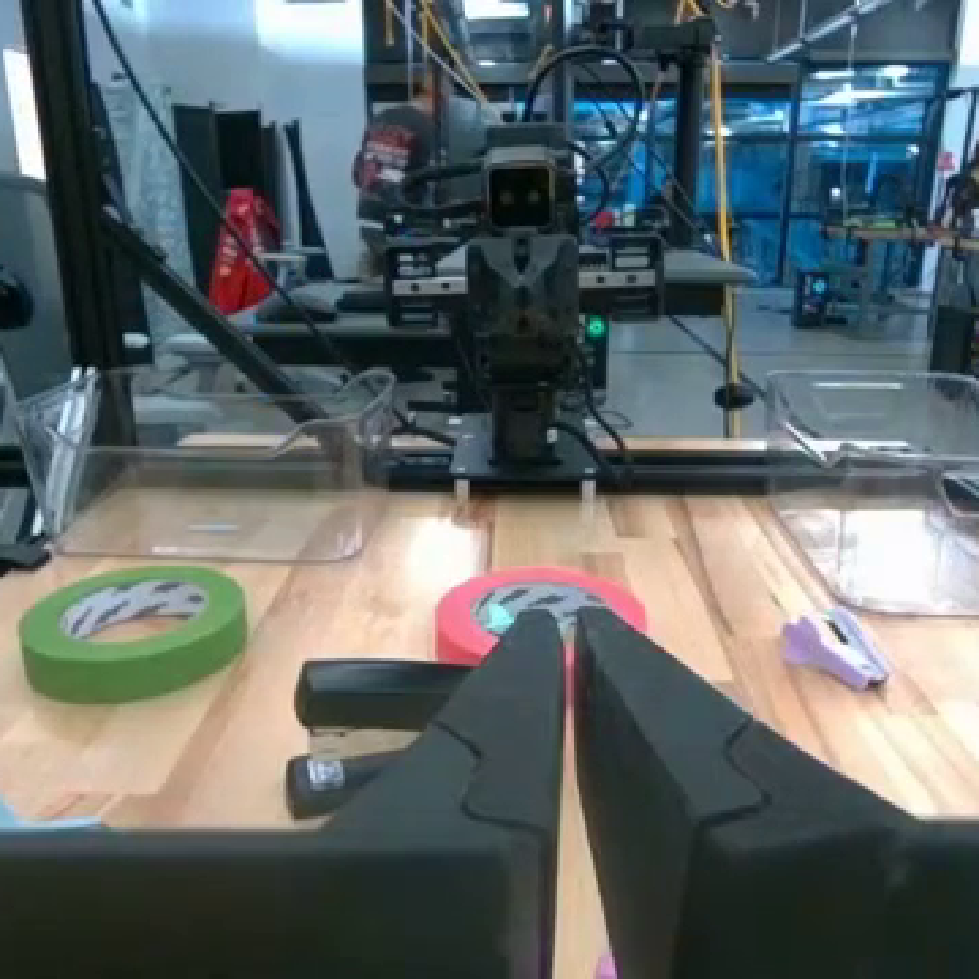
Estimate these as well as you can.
Going to the green tape roll after the pink stapler, would the gripper head right or left?
(a) left
(b) right
Answer:
(a)
If this image had been mistakenly mirrored left-to-right, on which side of the green tape roll would the pink stapler appear, right or left?
(a) right
(b) left
Answer:
(b)
